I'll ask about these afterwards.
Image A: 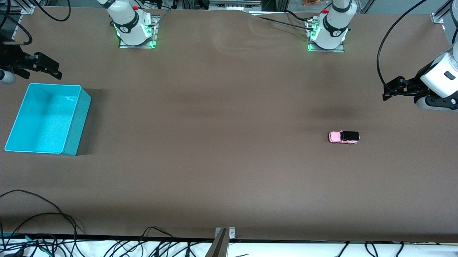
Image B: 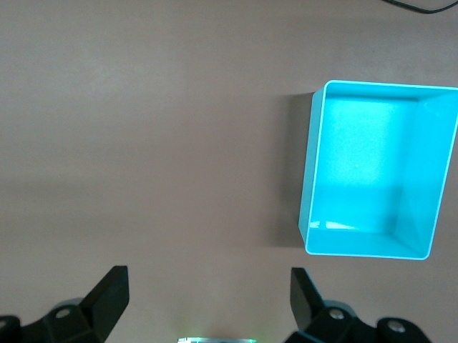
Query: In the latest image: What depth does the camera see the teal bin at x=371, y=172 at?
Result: The camera is 59.5 cm from the teal bin at x=371, y=172.
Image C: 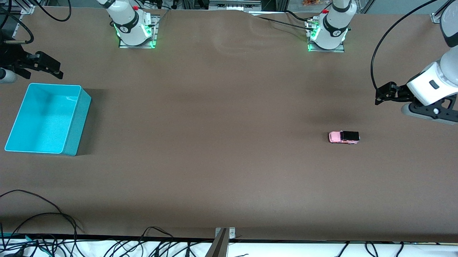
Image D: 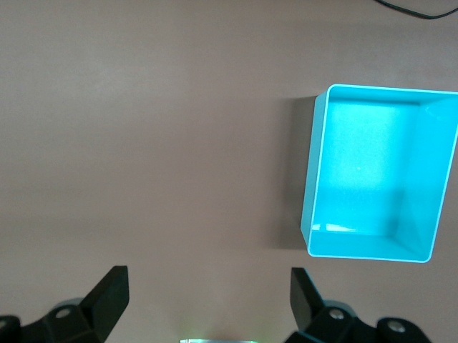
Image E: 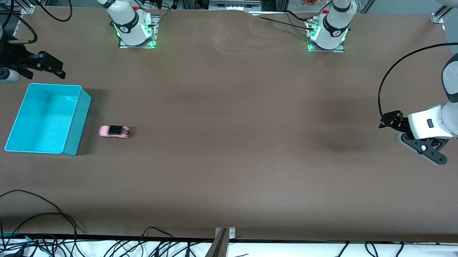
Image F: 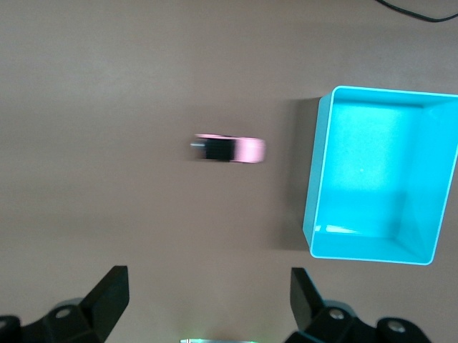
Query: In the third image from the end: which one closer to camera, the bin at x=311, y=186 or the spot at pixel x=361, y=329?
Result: The closer one is the spot at pixel x=361, y=329.
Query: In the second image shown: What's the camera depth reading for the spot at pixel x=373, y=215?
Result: Roughly 61.4 cm.
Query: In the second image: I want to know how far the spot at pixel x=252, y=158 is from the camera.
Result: Maybe 59.4 cm.
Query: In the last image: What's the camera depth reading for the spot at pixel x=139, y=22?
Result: Somewhere near 54.8 cm.
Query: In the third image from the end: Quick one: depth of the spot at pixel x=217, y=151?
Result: I'd estimate 59.5 cm.
